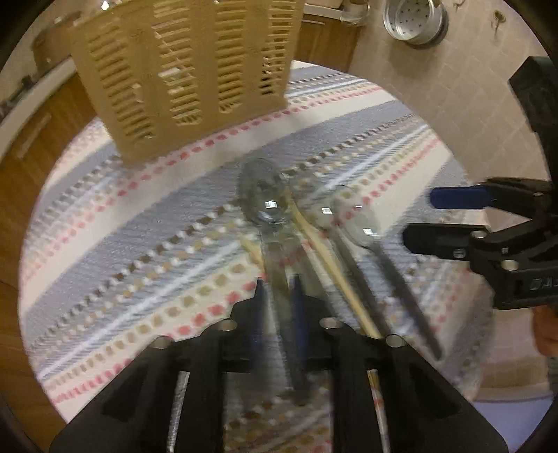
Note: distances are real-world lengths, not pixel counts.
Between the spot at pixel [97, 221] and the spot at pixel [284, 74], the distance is 0.223 m.
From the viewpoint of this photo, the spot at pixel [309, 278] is 0.140 m away.
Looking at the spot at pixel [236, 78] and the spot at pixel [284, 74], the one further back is the spot at pixel [284, 74].
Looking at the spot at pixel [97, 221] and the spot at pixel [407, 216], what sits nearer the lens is the spot at pixel [97, 221].
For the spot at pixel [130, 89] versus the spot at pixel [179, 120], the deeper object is the spot at pixel [179, 120].
